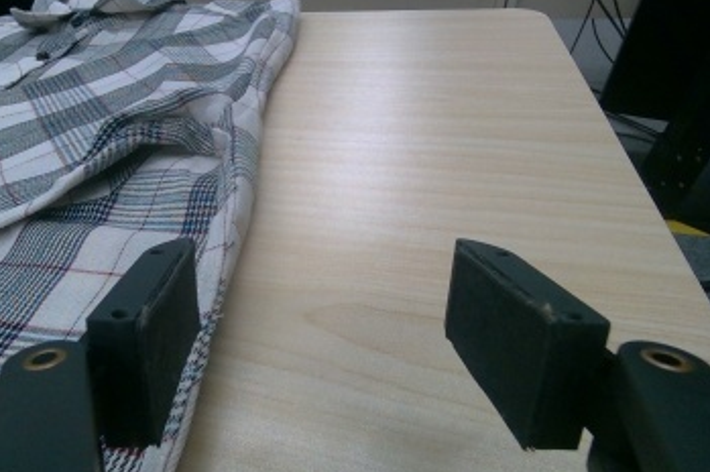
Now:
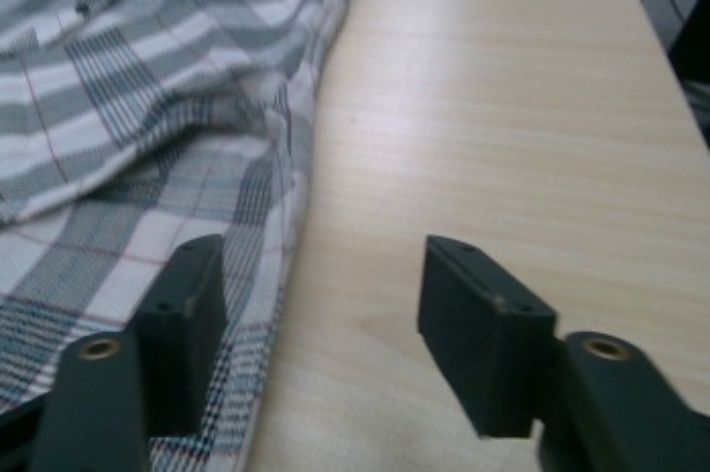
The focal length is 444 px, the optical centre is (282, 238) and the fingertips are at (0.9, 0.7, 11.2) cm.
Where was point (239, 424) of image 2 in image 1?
[176, 410]
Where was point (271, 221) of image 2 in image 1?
[214, 224]
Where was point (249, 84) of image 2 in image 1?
[196, 106]
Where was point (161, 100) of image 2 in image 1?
[112, 124]
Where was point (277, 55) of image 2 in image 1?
[226, 83]
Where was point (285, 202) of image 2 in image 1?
[228, 205]
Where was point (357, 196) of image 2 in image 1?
[303, 202]
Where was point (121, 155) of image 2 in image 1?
[70, 175]
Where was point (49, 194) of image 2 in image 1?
out of view
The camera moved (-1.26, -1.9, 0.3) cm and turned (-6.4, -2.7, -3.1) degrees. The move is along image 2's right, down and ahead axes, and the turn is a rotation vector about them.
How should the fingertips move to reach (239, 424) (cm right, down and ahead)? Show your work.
Match in image 1: (176, 410)
Lens distortion: small
Without the rotation = (176, 410) rotated by (6.4, 2.7, 3.1) degrees = (194, 349)
Shift in y = 349 - 424 = -75 px
Pixels from centre = 349 - 238 = 111 px
Depth = (focal length * move down - pixels from centre * move ahead) / shift = (444 * (-1.9) - 111 * 0.3) / (-75) = (-843.6 - 33.3) / (-75) = -876.9 / (-75) = 11.7 cm
Right of the camera = (x - centre x) * depth / focal length = (239 - 282) * 11.7 / 444 = -1.1 cm
Down from the camera = (y - centre y) * depth / focal length = (424 - 238) * 11.7 / 444 = 4.9 cm
From the fingertips = (right, down, depth) - fingertips = (-1.1, 4.9, 11.7) - (0.9, 0.7, 11.2) = (-2.0, 4.2, 0.5) cm
Would the fingertips close on that exact spot? no
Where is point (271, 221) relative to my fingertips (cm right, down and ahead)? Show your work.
Match in image 1: (214, 224)
Lens distortion: small
Without the rotation = (214, 224) rotated by (6.4, 2.7, 3.1) degrees = (237, 171)
Shift in y = 171 - 221 = -50 px
Pixels from centre = 171 - 238 = -67 px
Depth = (focal length * move down - pixels from centre * move ahead) / shift = (444 * (-1.9) - (-67) * 0.3) / (-50) = (-843.6 - (-20.1)) / (-50) = -823.5 / (-50) = 16.5 cm
Right of the camera = (x - centre x) * depth / focal length = (271 - 282) * 16.5 / 444 = -0.4 cm
Down from the camera = (y - centre y) * depth / focal length = (221 - 238) * 16.5 / 444 = -0.6 cm
From the fingertips = (right, down, depth) - fingertips = (-0.4, -0.6, 16.5) - (0.9, 0.7, 11.2) = (-1.3, -1.3, 5.3) cm
Would the fingertips close on that exact spot? no
